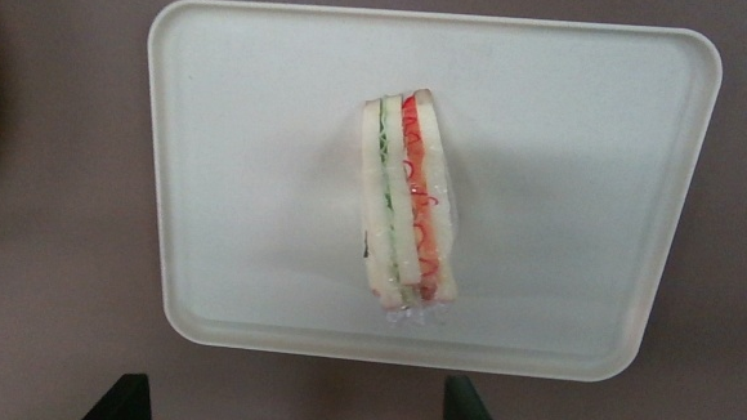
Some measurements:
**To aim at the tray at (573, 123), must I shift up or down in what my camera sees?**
up

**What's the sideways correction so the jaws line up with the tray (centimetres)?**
right: 17.3

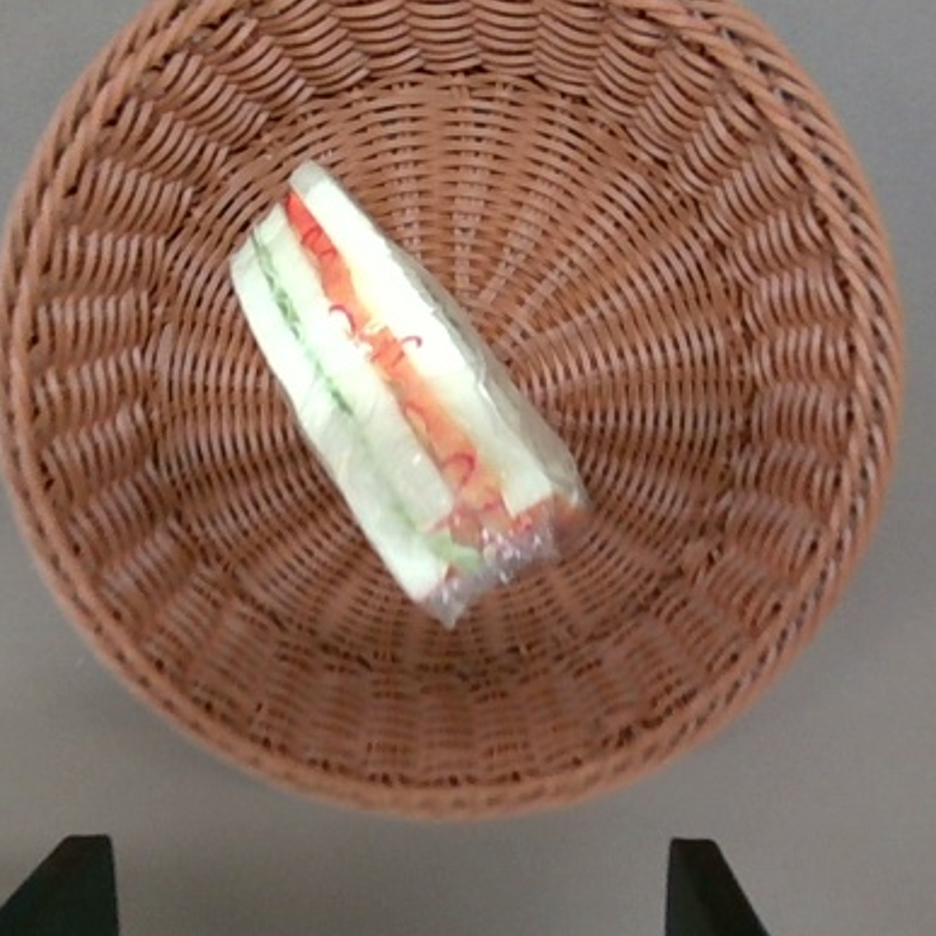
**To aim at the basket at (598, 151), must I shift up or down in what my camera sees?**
up

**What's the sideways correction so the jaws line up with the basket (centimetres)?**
right: 5.7

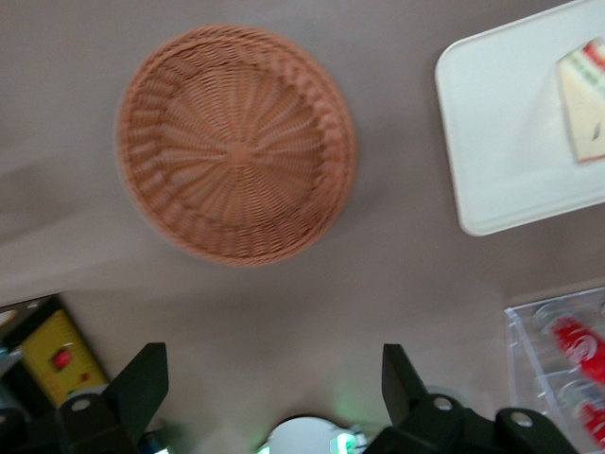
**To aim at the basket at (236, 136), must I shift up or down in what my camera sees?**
up

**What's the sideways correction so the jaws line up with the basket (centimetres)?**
left: 7.5

